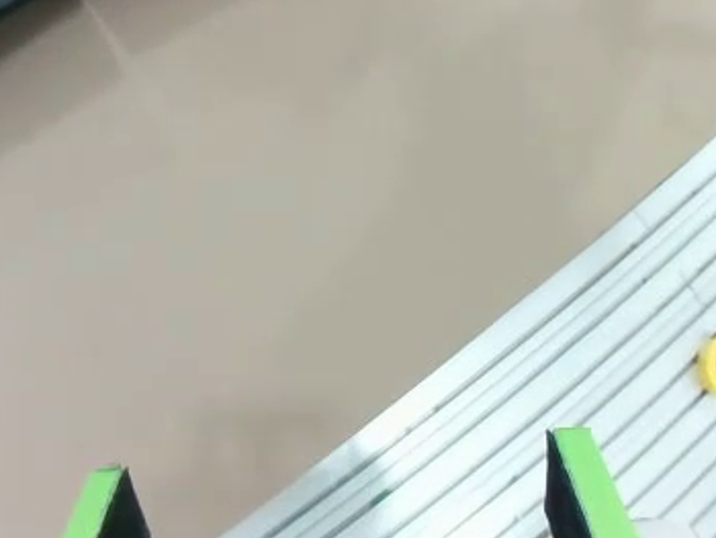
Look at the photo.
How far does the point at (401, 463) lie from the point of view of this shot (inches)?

The point at (401, 463) sits about 24.2 inches away.

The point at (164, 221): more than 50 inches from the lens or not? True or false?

False.

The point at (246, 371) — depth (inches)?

18.7 inches, roughly.

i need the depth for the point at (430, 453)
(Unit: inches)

24.3 inches.

